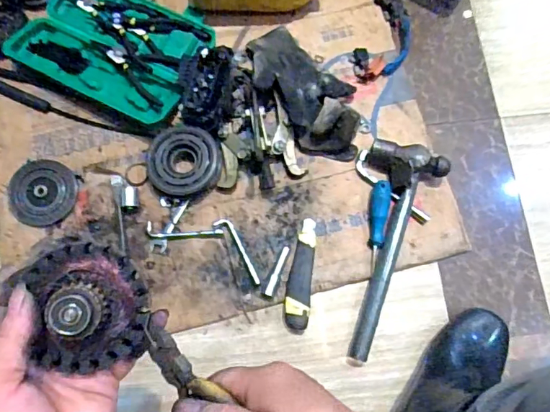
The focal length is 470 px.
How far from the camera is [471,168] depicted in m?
0.76

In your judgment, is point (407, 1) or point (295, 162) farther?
point (407, 1)

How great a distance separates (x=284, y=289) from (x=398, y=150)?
27.7 centimetres

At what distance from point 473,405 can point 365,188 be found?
349 mm

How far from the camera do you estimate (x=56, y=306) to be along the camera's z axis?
0.26 m

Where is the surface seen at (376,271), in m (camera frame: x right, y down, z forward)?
(0.151, 0.097, 0.699)

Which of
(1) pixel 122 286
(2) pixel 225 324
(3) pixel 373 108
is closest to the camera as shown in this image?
(1) pixel 122 286

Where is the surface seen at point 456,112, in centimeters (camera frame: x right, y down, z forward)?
(30.4, -15.7, 78.6)

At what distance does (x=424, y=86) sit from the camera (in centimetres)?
80.2

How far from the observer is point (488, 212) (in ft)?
2.43

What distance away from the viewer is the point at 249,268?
0.71 m

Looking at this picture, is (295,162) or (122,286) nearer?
(122,286)

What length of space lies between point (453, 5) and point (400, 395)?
0.67 meters

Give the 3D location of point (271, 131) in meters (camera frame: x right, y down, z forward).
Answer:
(-0.006, -0.119, 0.752)

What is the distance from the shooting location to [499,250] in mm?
727

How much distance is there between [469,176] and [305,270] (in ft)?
1.02

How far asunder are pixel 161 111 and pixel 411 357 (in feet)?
1.76

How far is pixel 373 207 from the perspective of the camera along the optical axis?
2.365 ft

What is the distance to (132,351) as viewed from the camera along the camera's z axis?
29.9 cm

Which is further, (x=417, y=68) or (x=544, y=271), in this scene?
(x=417, y=68)

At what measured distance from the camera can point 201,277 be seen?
0.71m

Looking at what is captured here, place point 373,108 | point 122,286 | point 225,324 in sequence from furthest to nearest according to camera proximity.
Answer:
1. point 373,108
2. point 225,324
3. point 122,286

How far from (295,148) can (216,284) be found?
24.8cm
